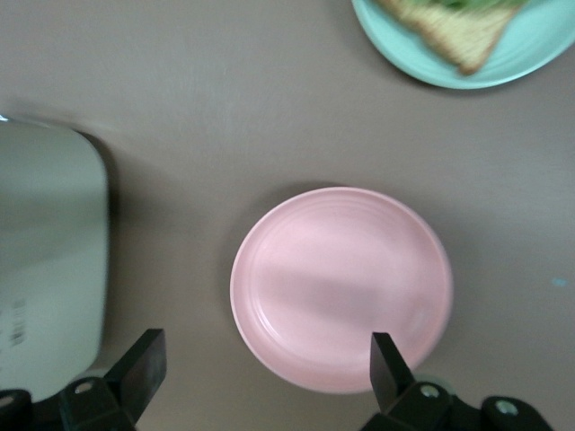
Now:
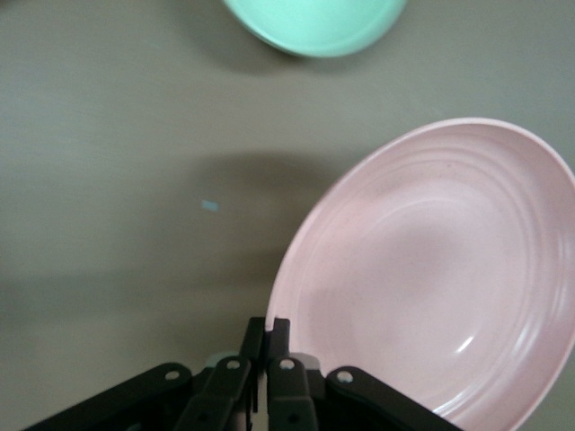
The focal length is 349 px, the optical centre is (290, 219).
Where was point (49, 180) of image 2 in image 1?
[457, 223]
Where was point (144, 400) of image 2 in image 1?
on the gripper
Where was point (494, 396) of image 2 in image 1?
out of view
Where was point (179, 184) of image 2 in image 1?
[544, 258]
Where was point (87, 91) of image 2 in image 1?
[517, 169]
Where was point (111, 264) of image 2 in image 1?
[463, 299]
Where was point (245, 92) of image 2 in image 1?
out of view
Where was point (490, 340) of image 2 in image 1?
out of view
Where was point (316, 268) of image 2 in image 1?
out of view
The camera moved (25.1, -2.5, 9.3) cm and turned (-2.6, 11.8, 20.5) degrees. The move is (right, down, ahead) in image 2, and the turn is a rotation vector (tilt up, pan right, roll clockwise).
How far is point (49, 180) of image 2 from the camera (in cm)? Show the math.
Same point in image 1: (457, 223)
Lens distortion: small
With the camera's turn undone = (457, 223) rotated by (2.6, -11.8, -20.5) degrees = (366, 165)
Disparity in x = 366 - 49 = 317 px
Pixels from centre = 366 - 290 = 76 px
Depth = (focal length * move right - pixels from centre * move ahead) / disparity = (349 * 25.1 - 76 * 9.3) / 317 = (8759.9 - 706.8) / 317 = 8053.1 / 317 = 25.4 cm
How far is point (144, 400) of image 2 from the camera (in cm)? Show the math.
Same point in image 1: it moves with the camera, so can't triangulate
Estimated depth ~ 10.0 cm
